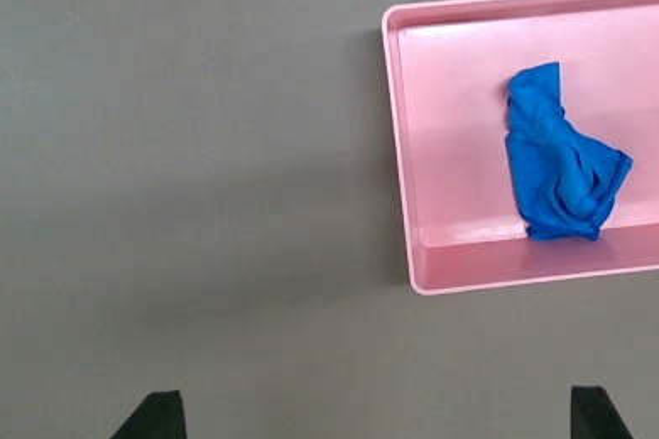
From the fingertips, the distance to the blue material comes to 425 millimeters.
